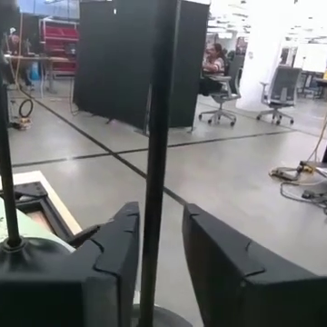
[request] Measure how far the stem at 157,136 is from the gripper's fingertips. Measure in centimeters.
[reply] 3.9 cm.
